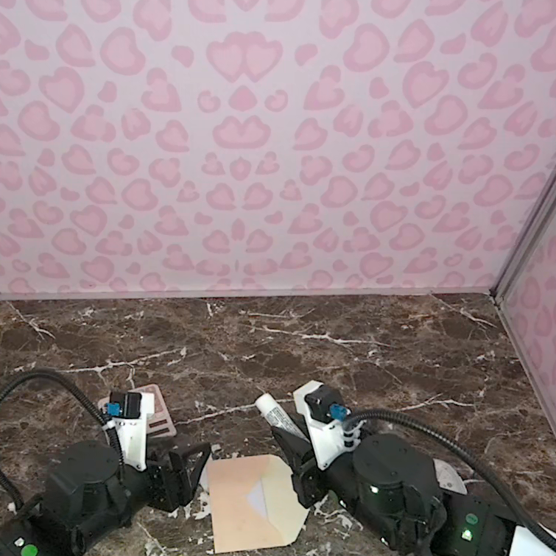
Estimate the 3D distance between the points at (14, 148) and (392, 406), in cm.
84.8
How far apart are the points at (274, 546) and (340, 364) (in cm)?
39.8
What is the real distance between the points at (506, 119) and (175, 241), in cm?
64.8
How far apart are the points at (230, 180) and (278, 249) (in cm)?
19.4
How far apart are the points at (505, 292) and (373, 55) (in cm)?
64.2
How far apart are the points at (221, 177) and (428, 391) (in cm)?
57.4
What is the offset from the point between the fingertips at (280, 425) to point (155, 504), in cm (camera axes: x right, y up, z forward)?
-15.7, -8.7, -5.0
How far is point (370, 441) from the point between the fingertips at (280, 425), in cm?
18.7
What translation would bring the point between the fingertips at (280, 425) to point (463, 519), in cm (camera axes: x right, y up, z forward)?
15.0, -6.2, -18.4
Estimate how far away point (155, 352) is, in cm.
113.6
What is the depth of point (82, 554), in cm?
55.8
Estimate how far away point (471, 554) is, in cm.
50.1
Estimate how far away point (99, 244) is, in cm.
116.7
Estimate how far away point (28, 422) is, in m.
1.03
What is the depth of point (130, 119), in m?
0.97
